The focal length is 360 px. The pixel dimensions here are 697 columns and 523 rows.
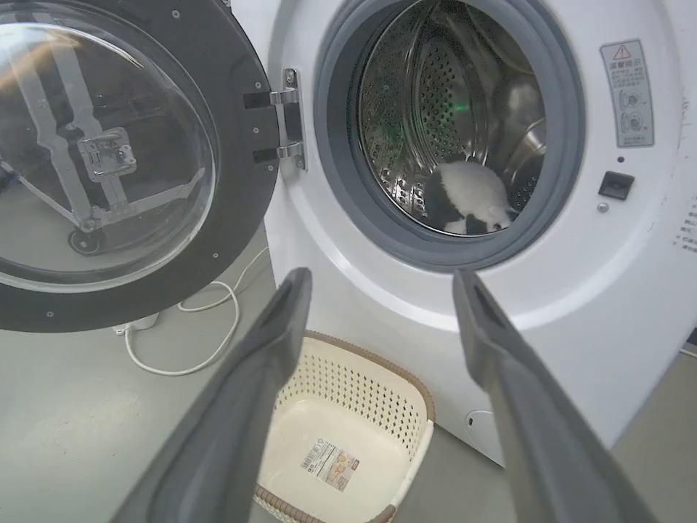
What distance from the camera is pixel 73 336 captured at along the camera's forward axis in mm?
869

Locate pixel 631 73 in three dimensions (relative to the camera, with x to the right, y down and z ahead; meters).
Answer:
(0.217, -0.145, 0.251)

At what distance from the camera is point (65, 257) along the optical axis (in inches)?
15.41

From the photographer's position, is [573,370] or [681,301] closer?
[681,301]

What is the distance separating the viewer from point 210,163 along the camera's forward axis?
0.41 metres

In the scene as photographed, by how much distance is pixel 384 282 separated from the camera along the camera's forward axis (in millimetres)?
551

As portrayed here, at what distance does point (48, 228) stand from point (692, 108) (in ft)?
1.89

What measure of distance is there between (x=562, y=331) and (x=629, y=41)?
0.884 feet

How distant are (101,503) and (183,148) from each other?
56.1 cm

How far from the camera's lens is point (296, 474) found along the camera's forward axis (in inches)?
22.37

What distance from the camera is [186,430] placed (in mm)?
64

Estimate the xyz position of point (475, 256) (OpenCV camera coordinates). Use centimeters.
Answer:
(15.2, -0.6, 41.9)

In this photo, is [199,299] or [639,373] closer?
[639,373]

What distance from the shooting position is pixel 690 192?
0.795ft

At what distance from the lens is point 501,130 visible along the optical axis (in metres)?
0.69

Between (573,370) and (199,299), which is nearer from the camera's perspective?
(573,370)

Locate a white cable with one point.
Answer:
[178,373]

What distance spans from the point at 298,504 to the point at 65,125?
1.846 ft
